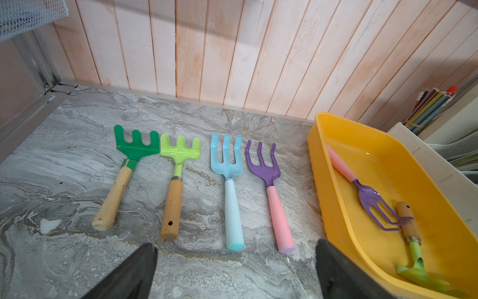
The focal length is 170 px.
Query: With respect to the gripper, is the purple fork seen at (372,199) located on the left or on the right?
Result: right
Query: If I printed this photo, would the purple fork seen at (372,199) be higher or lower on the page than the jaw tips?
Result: higher
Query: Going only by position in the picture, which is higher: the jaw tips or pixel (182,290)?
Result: the jaw tips
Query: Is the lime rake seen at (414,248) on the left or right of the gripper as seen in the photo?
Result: right
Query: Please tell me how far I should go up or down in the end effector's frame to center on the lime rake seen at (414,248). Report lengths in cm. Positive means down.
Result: 18.4
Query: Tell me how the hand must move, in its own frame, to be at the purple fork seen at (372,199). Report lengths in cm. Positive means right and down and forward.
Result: [28.5, 14.7, 20.5]
